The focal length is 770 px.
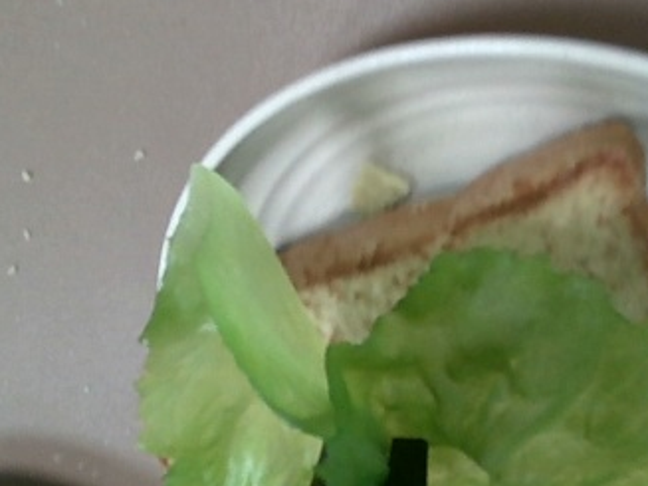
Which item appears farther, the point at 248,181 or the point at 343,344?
the point at 248,181

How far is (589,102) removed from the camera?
0.451ft

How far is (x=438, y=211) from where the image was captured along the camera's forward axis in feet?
0.541

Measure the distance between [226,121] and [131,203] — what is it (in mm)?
51

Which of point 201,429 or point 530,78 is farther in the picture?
point 201,429

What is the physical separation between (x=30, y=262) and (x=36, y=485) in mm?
139

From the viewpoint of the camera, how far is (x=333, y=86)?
6.18 inches

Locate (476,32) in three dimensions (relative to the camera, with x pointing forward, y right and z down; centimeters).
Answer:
(16.3, 3.3, -4.6)

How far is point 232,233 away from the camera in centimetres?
16.1

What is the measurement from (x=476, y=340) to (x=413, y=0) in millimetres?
75

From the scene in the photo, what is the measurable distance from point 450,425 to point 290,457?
34 mm

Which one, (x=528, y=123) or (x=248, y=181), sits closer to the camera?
(x=528, y=123)

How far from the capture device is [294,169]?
18.3 cm

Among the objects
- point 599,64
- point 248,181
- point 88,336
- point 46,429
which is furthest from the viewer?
point 46,429

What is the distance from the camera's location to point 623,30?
0.148m

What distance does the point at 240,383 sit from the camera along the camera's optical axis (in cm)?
16.2

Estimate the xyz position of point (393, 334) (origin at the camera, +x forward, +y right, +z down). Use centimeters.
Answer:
(15.8, 1.5, 1.9)

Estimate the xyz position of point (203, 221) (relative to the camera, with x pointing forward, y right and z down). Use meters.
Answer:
(0.162, -0.024, -0.005)

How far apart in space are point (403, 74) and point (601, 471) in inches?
3.44

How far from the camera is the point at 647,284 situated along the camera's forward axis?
5.92 inches

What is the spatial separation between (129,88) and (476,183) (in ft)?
0.343

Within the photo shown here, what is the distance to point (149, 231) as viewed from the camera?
244mm

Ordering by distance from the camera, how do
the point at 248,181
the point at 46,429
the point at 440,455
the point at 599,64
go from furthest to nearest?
the point at 46,429 > the point at 248,181 > the point at 440,455 > the point at 599,64
